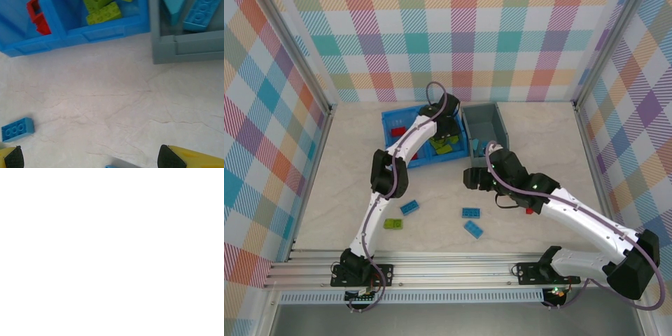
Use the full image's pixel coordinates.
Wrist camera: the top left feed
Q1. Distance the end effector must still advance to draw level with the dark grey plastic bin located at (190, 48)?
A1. ~6.6 in.

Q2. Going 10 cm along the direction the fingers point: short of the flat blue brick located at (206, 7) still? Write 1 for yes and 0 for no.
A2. 1

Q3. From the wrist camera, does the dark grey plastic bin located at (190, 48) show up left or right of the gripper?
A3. Right.

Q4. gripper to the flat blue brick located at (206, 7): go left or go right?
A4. Right.

